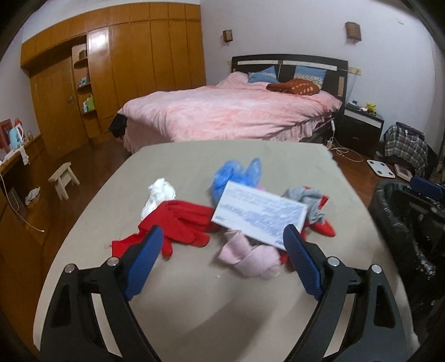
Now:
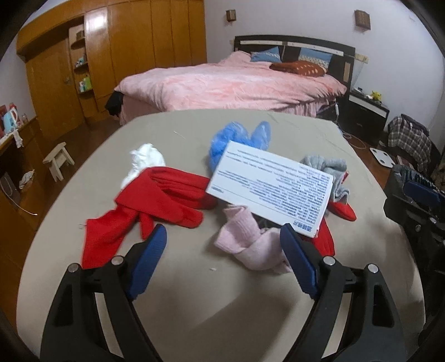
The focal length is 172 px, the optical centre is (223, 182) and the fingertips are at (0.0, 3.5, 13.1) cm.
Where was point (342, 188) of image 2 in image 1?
[318, 212]
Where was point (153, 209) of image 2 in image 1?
[170, 233]
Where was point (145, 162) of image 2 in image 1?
[160, 194]
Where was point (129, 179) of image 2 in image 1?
[148, 209]
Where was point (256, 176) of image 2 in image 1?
[247, 208]
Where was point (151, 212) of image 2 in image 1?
[169, 235]
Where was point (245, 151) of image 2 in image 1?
[240, 189]
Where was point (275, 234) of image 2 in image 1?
[262, 249]
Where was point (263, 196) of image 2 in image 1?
[253, 222]
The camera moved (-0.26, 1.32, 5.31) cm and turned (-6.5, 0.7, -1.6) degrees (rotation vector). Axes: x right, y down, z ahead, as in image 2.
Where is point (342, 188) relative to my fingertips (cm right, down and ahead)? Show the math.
Match in image 1: (318, 212)
Lens distortion: too large to triangulate
Depth ≈ 14.1 cm
Right of the camera ≈ 11.9 cm
Down from the camera ≈ 0.6 cm
Offset = (right, down, depth) - fingertips = (11.9, 0.6, 14.1) - (0.0, 3.5, 13.1) = (11.9, -2.9, 1.0) cm
Would closing now pinch that exact spot? no
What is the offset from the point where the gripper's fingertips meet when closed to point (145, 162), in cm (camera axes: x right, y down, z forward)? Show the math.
Match in image 1: (160, 194)
Lens distortion: too large to triangulate
Depth ≈ 19.5 cm
Right of the camera ≈ -9.7 cm
Down from the camera ≈ -2.5 cm
Offset = (right, down, depth) - fingertips = (-9.7, -2.5, 19.5) - (0.0, 3.5, 13.1) = (-9.7, -6.0, 6.4) cm
Would closing now pinch that exact spot? no
